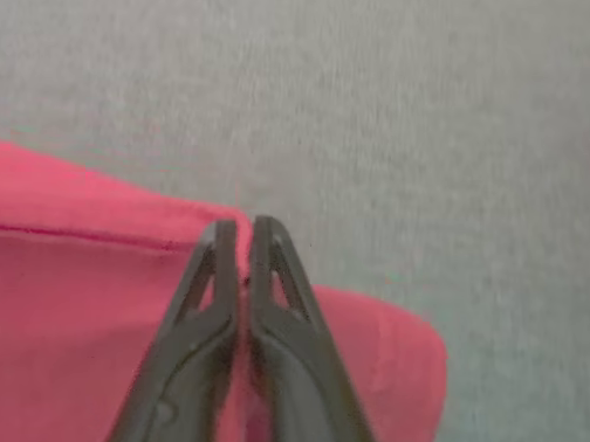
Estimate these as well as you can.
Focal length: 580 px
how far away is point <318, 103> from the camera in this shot In camera coordinates, point <318, 103> has a depth of 24 centimetres.
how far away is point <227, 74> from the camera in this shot In camera coordinates, point <227, 74> has a depth of 24 centimetres.
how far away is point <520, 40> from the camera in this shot In camera coordinates, point <520, 40> has a depth of 27 centimetres.
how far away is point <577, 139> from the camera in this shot In camera coordinates, point <577, 139> has a depth of 24 centimetres.
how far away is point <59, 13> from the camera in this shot In camera coordinates, point <59, 13> has a depth of 26 centimetres.
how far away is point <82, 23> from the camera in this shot In camera coordinates, point <82, 23> has a depth of 25 centimetres.
